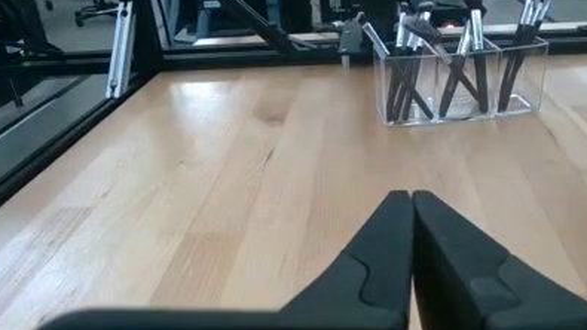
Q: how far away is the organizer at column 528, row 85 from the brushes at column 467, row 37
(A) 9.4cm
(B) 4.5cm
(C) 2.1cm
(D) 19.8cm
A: (A) 9.4cm
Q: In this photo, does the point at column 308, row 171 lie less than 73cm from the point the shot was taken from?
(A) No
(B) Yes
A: (B) Yes
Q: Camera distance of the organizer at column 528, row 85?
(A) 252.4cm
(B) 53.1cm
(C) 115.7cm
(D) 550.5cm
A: (B) 53.1cm
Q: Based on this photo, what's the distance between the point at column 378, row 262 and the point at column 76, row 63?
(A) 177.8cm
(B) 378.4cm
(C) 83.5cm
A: (C) 83.5cm
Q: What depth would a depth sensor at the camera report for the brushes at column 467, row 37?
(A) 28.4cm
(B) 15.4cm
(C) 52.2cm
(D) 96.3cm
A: (C) 52.2cm
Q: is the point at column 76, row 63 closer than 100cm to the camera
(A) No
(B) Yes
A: (B) Yes
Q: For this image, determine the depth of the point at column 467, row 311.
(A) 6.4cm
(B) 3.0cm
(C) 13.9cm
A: (A) 6.4cm
